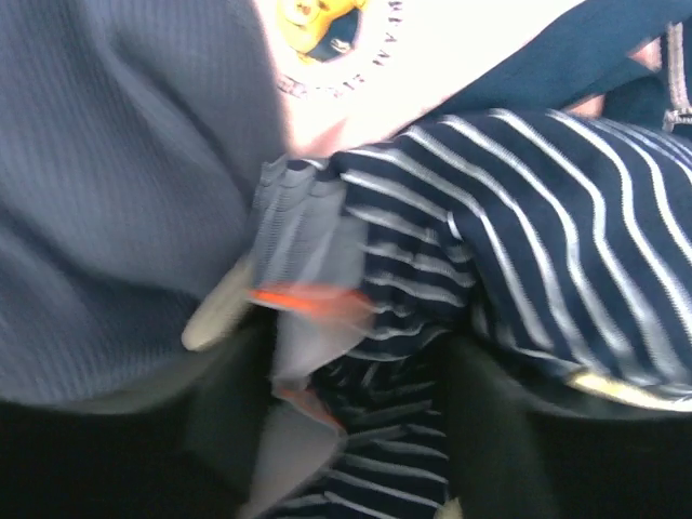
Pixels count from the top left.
- distance pixel (234, 452) and pixel (510, 293)
Measure in cm. Number only.
= 7.1
- depth from camera for pixel (391, 203)
Measure in cm. Number only.
= 9.8
- Determine whether pixel (395, 268) is located at a distance greater than 20 centimetres from the camera. Return a boolean.
= False
- Tell me the distance between the camera and pixel (510, 293). Measure in cm. Number only.
= 8.9
- How far into the scene is pixel (641, 222), counting from the camera in cm? Number only.
= 8.4
